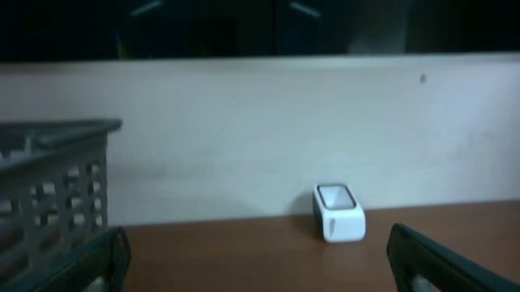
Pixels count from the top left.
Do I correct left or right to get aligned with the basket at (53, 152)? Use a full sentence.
Relative to my fingers, the basket at (53, 152) is on my left.
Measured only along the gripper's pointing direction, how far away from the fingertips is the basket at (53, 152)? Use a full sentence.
Counting only the direction the gripper points, the basket at (53, 152) is ahead of the jaw tips by 12.7 cm.
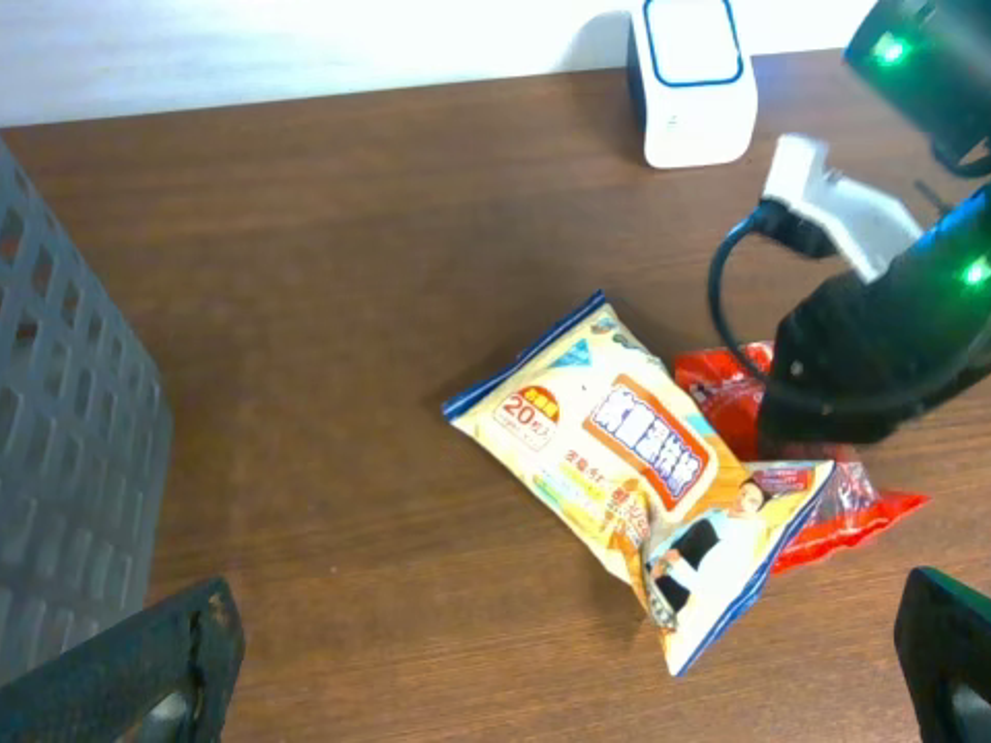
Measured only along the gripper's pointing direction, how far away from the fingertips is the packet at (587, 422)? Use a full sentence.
Counting only the direction the gripper points, the packet at (587, 422) is ahead of the jaw tips by 27.3 cm.
